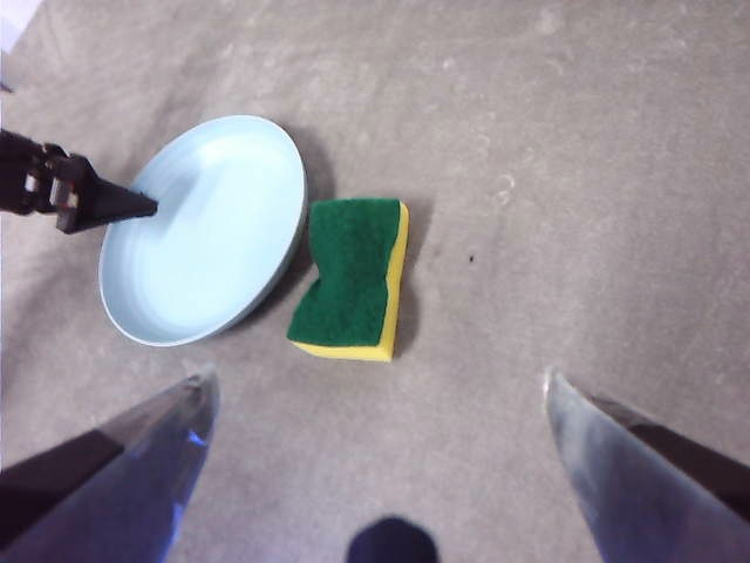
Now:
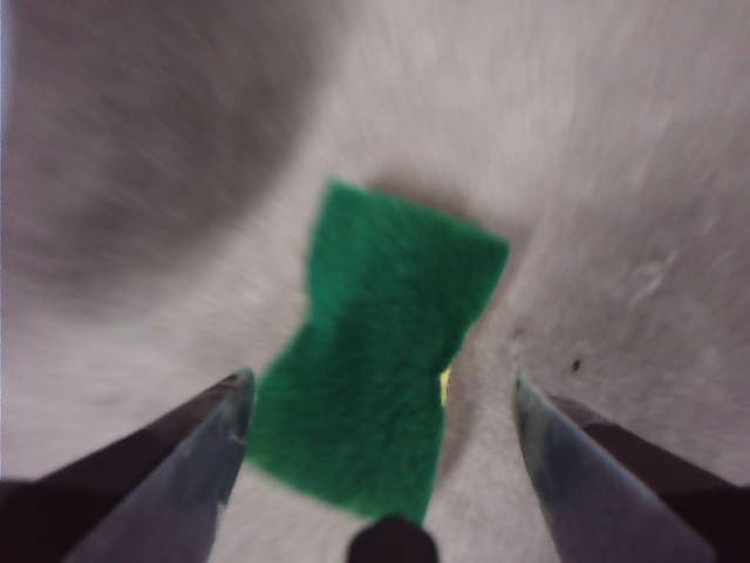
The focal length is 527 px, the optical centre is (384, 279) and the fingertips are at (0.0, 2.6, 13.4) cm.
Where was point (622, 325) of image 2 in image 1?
[492, 229]
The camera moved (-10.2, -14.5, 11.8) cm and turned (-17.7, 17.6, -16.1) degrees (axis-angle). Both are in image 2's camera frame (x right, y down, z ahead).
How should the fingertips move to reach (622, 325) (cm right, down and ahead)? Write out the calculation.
Match in image 1: (492, 229)
Lens distortion: small
With the camera's turn undone = (492, 229) rotated by (17.7, -17.6, 16.1) degrees = (365, 69)
Shift in x = 365 - 622 = -257 px
Pixels from centre = 365 - 384 = -19 px
Depth = (focal length * move right - pixels from centre * move ahead) / shift = (527 * (-10.2) - (-19) * 11.8) / (-257) = (-5375.4 - (-224.2)) / (-257) = -5151.2 / (-257) = 20.0 cm
Right of the camera = (x - centre x) * depth / focal length = (622 - 384) * 20.0 / 527 = 9.0 cm
Down from the camera = (y - centre y) * depth / focal length = (325 - 279) * 20.0 / 527 = 1.7 cm
From the fingertips = (right, down, depth) - fingertips = (9.0, 1.7, 20.0) - (0.0, 2.6, 13.4) = (9.0, -0.9, 6.6) cm
If I closed now, would that point be between the fingertips? no
